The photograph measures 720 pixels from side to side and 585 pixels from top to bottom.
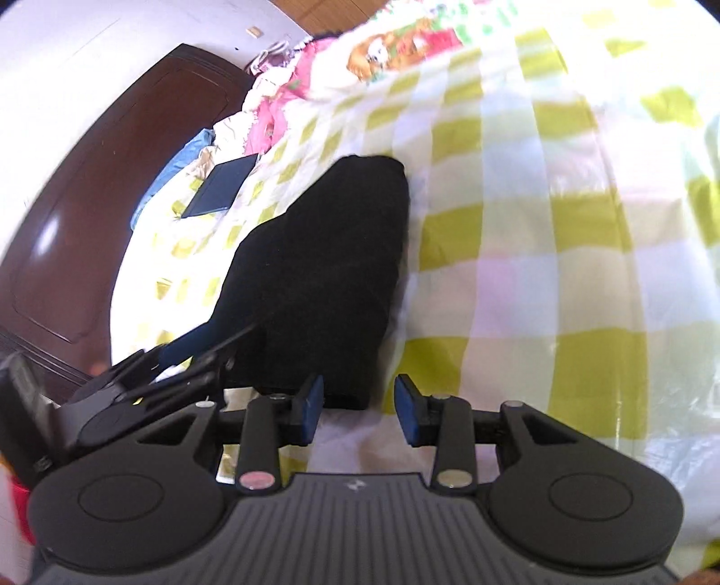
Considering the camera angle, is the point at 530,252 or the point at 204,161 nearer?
the point at 530,252

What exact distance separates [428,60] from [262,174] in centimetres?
42.1

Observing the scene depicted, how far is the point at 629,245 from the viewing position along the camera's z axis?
0.494ft

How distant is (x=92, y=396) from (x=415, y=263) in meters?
0.266

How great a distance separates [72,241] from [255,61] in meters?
1.202

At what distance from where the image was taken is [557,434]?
0.065m

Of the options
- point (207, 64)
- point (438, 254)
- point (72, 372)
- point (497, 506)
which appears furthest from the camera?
point (207, 64)

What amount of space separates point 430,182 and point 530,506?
0.946ft

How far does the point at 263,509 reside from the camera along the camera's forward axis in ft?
0.154

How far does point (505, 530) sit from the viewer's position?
4.2cm

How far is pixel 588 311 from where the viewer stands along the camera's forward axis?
15.3 cm

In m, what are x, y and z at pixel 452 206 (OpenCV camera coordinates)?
(0.080, -0.078, 0.264)

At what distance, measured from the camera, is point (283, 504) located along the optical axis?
4.9cm

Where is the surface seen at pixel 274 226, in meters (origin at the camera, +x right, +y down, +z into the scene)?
(-0.089, -0.081, 0.354)

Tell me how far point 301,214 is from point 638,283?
0.293 meters

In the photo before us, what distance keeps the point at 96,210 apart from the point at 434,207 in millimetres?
1106

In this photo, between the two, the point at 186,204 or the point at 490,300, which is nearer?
the point at 490,300

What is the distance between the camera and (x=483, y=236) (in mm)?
232

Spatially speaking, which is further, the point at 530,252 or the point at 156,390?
the point at 530,252

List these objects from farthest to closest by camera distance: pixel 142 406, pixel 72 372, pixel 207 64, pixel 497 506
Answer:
pixel 207 64, pixel 72 372, pixel 142 406, pixel 497 506

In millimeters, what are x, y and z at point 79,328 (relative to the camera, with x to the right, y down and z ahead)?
(-840, 85, 759)

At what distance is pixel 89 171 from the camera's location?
2.710ft

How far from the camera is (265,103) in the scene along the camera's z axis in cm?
95.5
